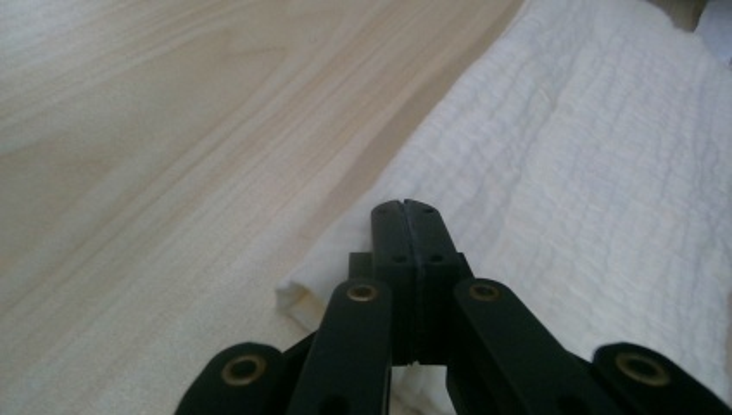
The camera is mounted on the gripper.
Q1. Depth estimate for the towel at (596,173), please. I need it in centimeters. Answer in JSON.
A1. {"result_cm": 17.1}

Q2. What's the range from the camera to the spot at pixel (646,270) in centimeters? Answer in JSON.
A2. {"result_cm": 14.5}

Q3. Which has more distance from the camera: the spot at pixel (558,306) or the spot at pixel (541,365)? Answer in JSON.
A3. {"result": "spot at pixel (558,306)"}

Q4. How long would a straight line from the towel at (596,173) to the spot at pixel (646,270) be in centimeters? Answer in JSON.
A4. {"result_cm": 4.8}

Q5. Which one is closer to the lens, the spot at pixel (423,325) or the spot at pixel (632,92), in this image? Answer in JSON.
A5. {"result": "spot at pixel (423,325)"}

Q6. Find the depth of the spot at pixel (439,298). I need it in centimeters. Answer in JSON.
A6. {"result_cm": 7.8}

